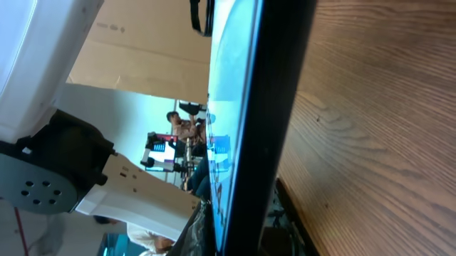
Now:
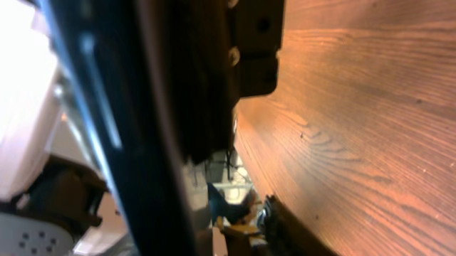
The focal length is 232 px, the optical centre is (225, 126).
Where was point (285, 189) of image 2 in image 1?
[293, 174]
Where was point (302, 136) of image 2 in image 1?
[318, 120]
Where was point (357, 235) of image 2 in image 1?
[371, 228]
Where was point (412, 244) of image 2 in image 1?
[439, 246]
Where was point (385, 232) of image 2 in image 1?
[407, 229]
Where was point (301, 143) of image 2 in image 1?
[316, 127]
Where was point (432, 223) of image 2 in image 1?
out of view
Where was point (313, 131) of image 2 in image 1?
[332, 116]
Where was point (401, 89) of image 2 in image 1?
[453, 74]
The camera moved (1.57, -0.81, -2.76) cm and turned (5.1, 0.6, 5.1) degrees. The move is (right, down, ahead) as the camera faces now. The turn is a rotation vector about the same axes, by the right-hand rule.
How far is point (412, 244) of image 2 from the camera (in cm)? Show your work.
Same point in image 1: (439, 246)
Lens distortion: small
Corrected for the turn = (439, 246) rotated by (-5.1, -0.6, -5.1) degrees = (456, 251)
Disparity in x = 456 − 412 = 44 px
Pixels from centre = 456 − 225 = 231 px
Depth = (focal length × move right − pixels from centre × move ahead) ÷ disparity = (232 × 1.57 − 231 × (-2.76)) ÷ 44 = (364.24 − (-637.56)) ÷ 44 = 1001.8 ÷ 44 = 22.8 cm
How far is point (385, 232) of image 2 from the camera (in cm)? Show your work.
Same point in image 1: (407, 229)
Lens distortion: small
Corrected for the turn = (407, 229) rotated by (-5.1, -0.6, -5.1) degrees = (420, 236)
Disparity in x = 420 − 385 = 35 px
Pixels from centre = 420 − 225 = 195 px
Depth = (focal length × move right − pixels from centre × move ahead) ÷ disparity = (232 × 1.57 − 195 × (-2.76)) ÷ 35 = (364.24 − (-538.2)) ÷ 35 = 902.44 ÷ 35 = 25.8 cm
